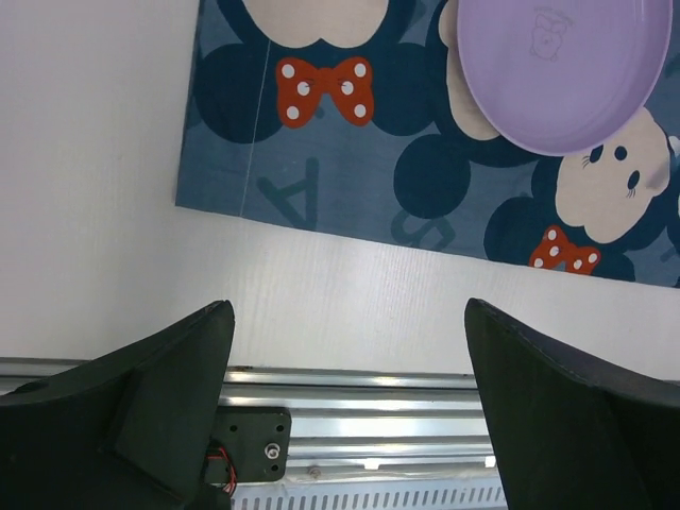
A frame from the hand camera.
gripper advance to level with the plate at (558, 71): 27.3 cm
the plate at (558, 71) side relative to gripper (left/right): Right
